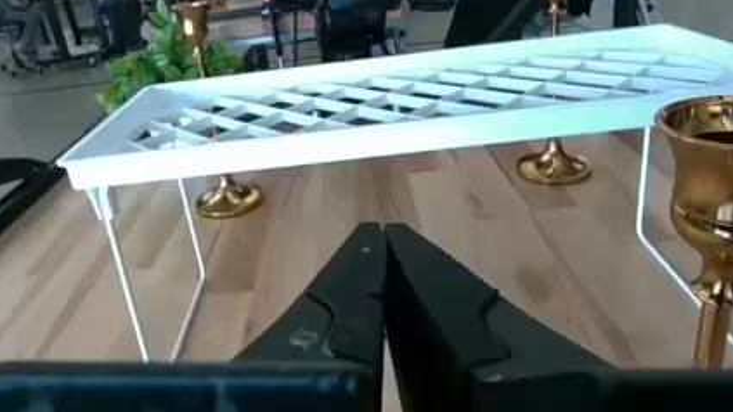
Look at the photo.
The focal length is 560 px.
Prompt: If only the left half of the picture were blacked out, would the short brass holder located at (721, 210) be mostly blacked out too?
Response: No.

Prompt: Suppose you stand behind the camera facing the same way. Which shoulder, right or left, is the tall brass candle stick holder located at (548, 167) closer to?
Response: Right.

